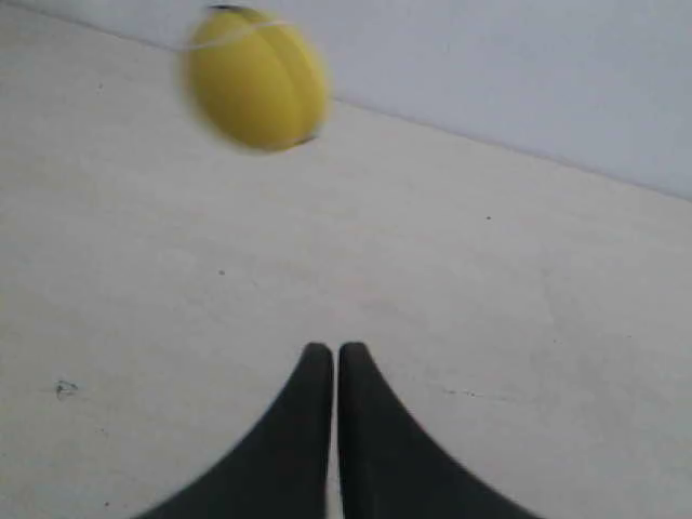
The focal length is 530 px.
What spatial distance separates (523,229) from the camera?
21.48 inches

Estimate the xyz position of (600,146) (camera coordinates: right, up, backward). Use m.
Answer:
(0.315, 0.111, -0.662)

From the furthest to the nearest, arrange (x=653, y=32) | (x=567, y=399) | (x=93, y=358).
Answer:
(x=653, y=32) > (x=567, y=399) > (x=93, y=358)

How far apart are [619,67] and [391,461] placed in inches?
25.58

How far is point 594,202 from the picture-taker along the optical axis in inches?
24.83

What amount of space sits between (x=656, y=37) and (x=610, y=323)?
0.329 m

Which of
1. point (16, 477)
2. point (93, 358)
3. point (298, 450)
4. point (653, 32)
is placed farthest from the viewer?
point (653, 32)

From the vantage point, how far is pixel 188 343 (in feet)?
1.113

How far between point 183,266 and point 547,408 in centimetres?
27.4

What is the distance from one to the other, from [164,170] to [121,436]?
25.3 centimetres

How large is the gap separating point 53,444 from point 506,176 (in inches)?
20.61

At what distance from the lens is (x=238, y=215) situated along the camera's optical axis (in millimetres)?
451

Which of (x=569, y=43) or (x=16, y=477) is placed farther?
(x=569, y=43)

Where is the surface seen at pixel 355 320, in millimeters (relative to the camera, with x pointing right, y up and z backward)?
(8, -61, -387)

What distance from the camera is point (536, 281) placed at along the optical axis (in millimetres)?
481

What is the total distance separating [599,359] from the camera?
41.8cm

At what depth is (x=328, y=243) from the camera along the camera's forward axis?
451 millimetres

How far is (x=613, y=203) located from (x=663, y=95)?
131mm

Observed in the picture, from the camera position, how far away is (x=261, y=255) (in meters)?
0.419

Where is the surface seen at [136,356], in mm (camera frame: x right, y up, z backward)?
(-125, -72, -324)

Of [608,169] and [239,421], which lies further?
[608,169]

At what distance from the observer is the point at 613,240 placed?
57.0 cm

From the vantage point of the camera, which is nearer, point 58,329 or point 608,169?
point 58,329
